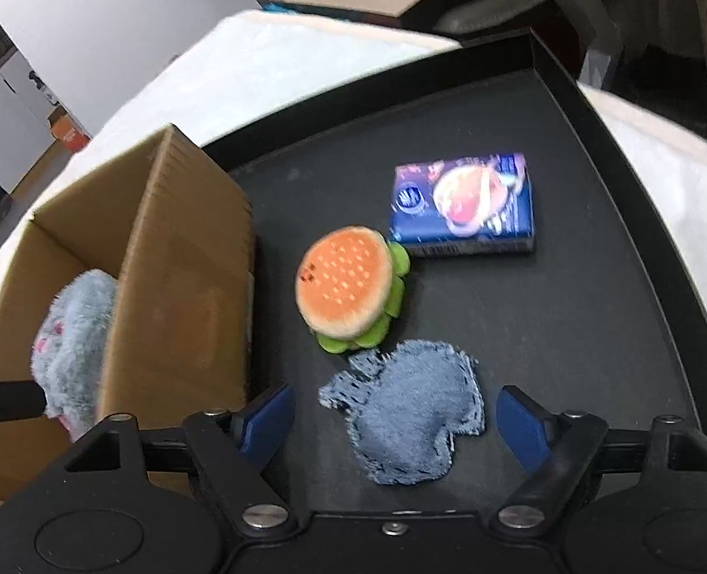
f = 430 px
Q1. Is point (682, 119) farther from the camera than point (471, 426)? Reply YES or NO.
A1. YES

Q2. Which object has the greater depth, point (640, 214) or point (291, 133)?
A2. Point (291, 133)

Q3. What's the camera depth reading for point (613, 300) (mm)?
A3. 174mm

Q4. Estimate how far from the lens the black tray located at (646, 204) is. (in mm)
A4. 159mm

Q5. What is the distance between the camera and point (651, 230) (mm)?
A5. 160mm

